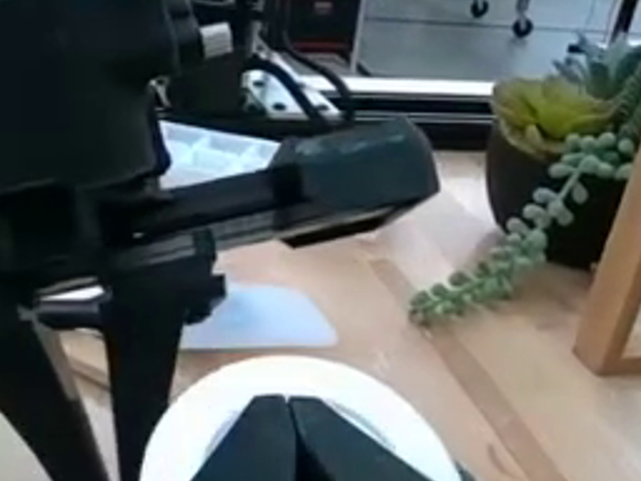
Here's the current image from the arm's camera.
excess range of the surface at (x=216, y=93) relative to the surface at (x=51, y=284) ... 353mm
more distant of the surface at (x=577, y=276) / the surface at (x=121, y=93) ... the surface at (x=577, y=276)
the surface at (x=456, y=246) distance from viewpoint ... 446mm
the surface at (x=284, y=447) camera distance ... 86mm
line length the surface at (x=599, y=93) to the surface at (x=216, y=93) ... 226mm
